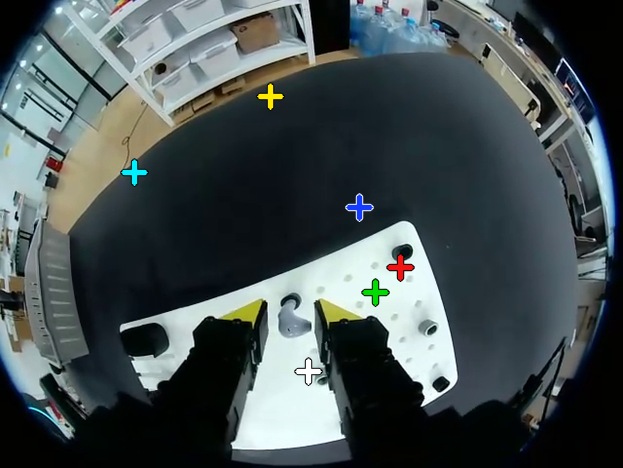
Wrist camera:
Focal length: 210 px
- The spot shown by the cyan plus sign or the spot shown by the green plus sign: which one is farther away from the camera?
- The spot shown by the cyan plus sign is the more distant one.
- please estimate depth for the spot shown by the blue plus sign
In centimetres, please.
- The depth is 14.4 centimetres.
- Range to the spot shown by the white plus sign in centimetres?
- Close to 11.7 centimetres.
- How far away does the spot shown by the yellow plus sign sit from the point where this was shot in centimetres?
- About 17.9 centimetres.
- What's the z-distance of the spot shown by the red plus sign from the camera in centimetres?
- Somewhere near 12.6 centimetres.
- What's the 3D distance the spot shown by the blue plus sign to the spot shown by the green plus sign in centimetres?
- Just about 6.1 centimetres.
